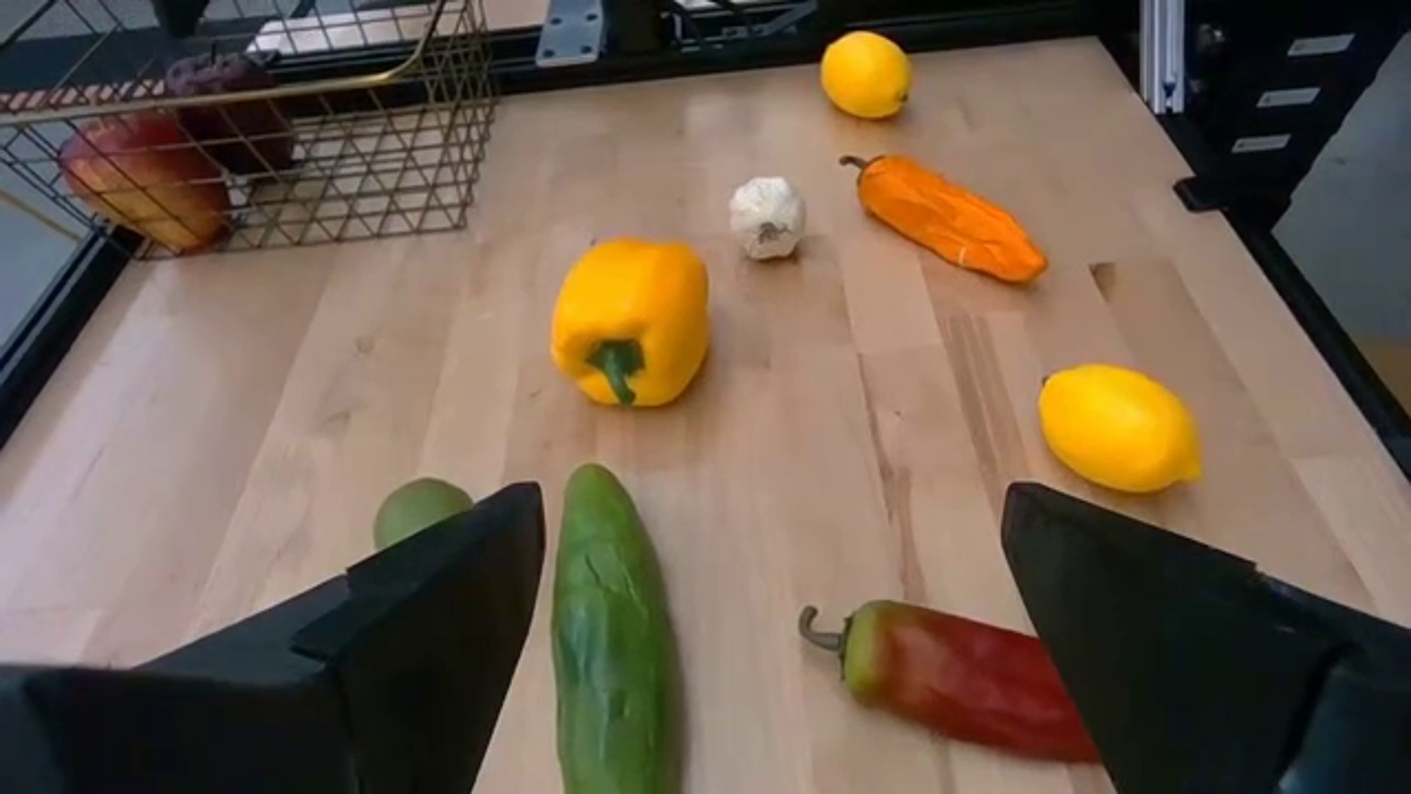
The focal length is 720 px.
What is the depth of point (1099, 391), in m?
0.305
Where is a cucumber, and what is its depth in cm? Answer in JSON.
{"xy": [614, 638], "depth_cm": 26.6}
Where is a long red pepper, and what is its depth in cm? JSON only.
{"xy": [949, 671], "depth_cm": 25.5}
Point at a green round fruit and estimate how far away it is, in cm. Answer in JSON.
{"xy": [428, 499], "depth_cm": 30.9}
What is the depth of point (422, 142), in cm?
55.1
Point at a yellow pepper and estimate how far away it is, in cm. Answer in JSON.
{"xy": [629, 340], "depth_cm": 33.5}
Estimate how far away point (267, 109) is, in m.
0.502
